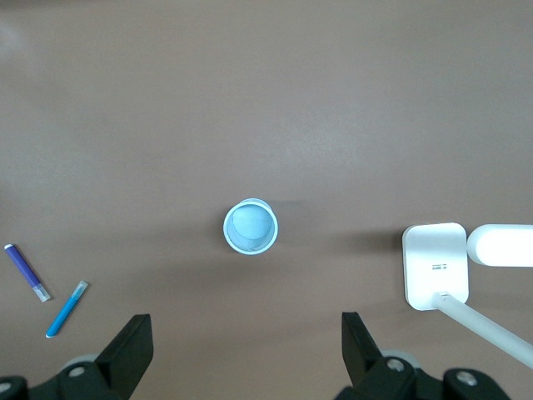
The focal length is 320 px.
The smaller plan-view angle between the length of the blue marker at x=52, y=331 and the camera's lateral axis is 56 deg.
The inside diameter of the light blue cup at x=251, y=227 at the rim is 8.3 centimeters.
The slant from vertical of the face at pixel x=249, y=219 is 88 deg.
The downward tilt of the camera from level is 85 deg.
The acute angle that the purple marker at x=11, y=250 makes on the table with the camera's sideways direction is 58 deg.
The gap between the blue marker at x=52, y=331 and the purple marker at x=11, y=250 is 3.4 centimeters.
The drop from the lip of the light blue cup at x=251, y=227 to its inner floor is 8.9 centimeters.
